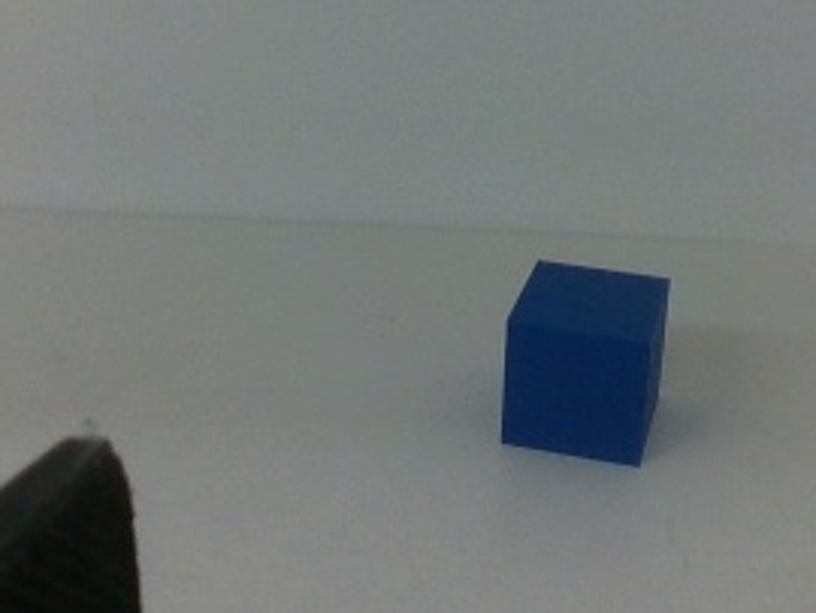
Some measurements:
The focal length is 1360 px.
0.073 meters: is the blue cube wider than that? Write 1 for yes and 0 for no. 0
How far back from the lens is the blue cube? 0.46 meters
